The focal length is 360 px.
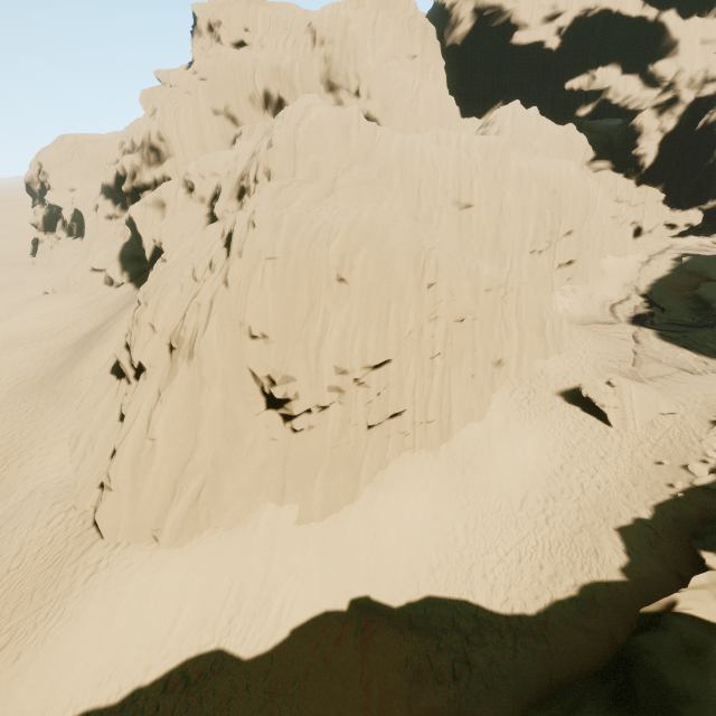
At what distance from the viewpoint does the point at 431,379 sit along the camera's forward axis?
708 inches

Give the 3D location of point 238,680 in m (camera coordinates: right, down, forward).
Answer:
(-3.42, 9.27, 10.28)

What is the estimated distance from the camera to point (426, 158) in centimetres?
2480

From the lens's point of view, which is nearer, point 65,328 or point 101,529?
point 101,529

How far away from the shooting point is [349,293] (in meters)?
14.2

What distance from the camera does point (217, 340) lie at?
540 inches

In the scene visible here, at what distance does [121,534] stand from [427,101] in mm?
39918

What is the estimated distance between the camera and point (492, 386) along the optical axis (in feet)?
72.0

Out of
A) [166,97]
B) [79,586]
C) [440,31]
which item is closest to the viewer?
[79,586]

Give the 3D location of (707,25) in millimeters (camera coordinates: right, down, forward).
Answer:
(34882, -33207, 35719)

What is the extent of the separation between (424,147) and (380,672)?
28163mm

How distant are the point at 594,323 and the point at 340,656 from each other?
2793cm

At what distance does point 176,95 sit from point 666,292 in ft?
156

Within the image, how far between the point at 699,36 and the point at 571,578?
5295 cm

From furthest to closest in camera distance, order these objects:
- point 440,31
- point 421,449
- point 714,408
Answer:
point 440,31, point 714,408, point 421,449

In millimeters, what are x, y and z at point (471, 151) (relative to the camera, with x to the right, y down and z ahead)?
(8931, -16234, 28156)

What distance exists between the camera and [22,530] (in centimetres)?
1341

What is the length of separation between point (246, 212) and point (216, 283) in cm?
393

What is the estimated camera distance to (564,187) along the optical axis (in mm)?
30562

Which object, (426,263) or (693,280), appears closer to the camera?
(426,263)

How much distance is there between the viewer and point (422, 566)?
44.5ft

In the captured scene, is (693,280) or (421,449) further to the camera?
(693,280)

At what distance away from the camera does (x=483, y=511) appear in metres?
15.5
